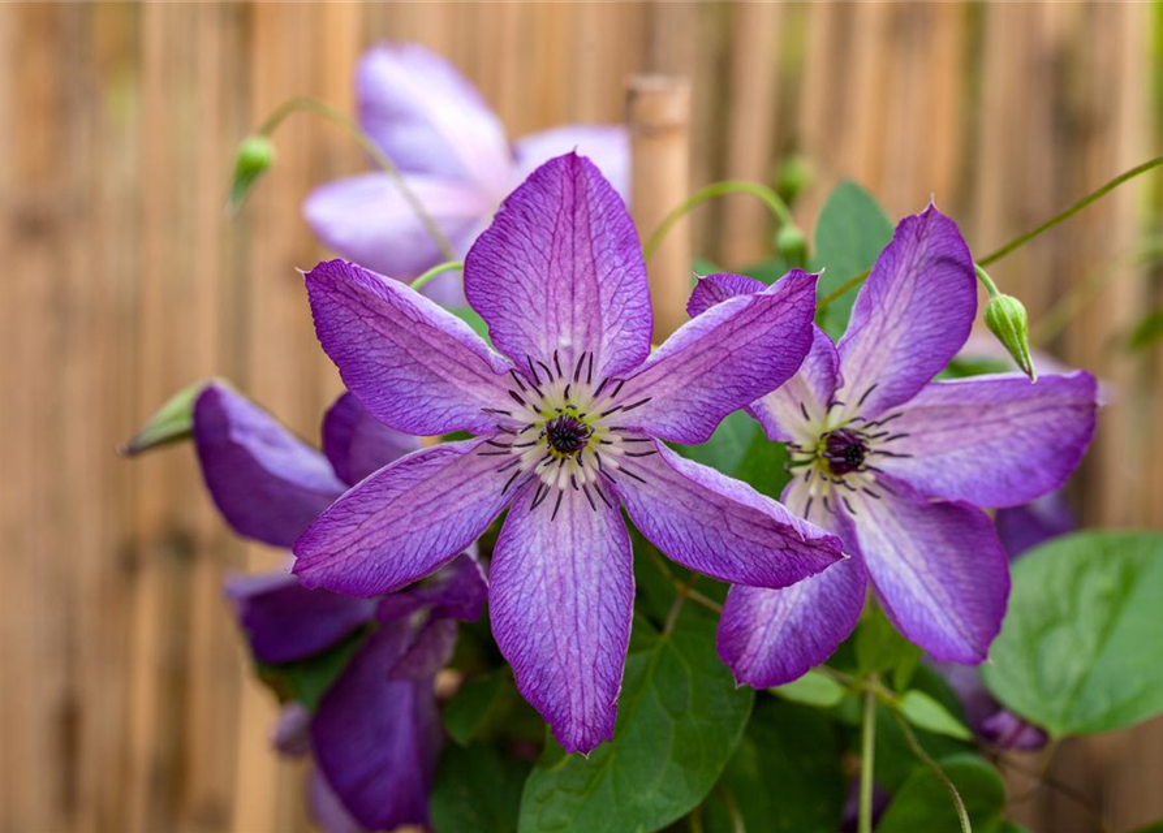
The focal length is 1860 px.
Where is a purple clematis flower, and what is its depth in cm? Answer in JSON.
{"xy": [555, 435], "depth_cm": 29.8}
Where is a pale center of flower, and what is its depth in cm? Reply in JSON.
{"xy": [567, 431], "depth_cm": 29.8}
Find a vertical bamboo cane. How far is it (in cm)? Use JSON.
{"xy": [663, 188], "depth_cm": 40.0}
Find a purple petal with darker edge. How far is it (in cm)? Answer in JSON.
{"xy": [564, 609], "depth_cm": 28.9}
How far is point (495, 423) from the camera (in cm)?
30.0
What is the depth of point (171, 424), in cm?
39.6
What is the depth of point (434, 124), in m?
0.456
